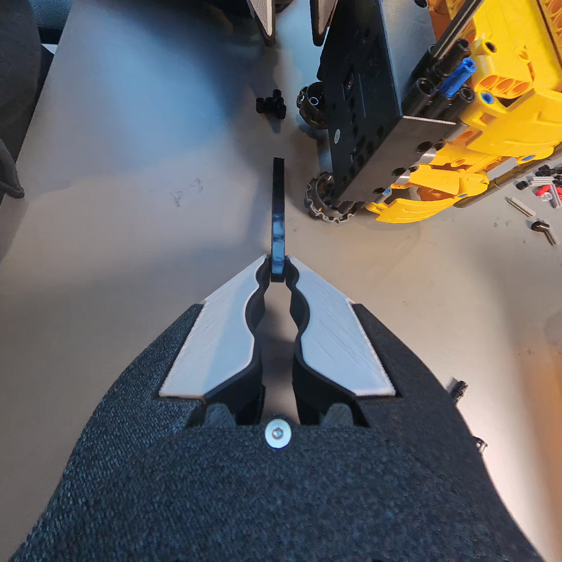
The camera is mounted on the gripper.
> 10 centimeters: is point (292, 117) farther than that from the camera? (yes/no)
Yes.
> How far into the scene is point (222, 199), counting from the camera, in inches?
6.7 inches.
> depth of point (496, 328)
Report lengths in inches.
6.7 inches.
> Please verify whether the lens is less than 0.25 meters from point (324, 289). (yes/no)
Yes.
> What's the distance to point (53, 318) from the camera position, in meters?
0.134 meters.
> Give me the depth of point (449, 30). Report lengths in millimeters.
76 millimeters.
